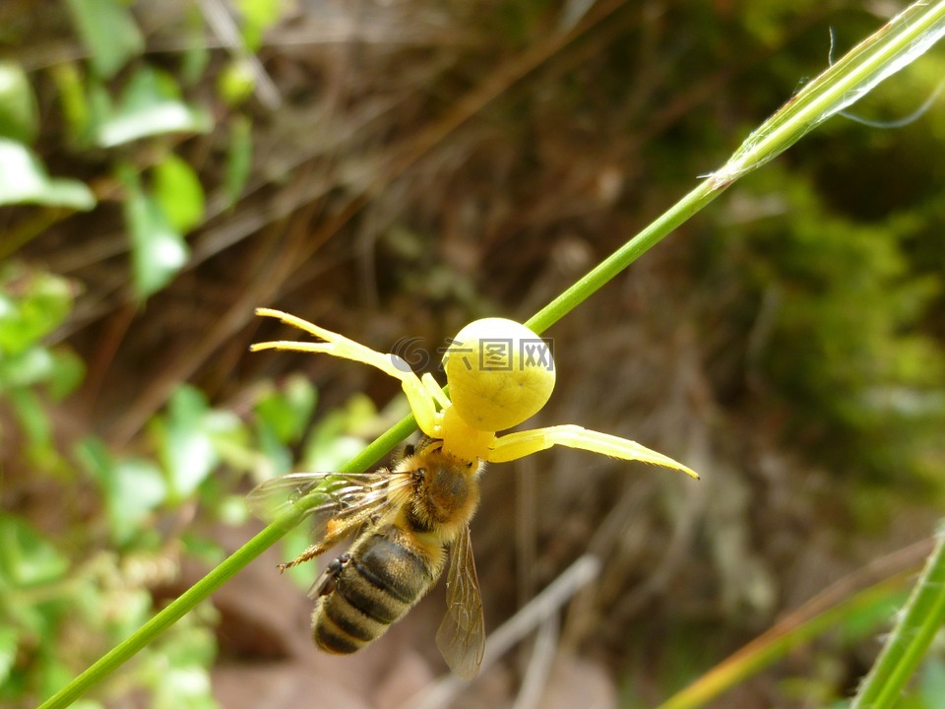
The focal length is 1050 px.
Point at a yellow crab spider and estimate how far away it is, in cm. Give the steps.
Location: (479, 391)
Endpoints: (259, 312), (696, 474)
Size in the image = √((696 - 259)² + (474 - 312)²) = 466 px
Actual size ≈ 2.4 cm
Depth = focal length · actual size / size in the image = 1050 · 2.4 / 466 = 5.4 cm
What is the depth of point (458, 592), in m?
0.069
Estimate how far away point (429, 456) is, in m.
0.067
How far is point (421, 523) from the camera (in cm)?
6.6
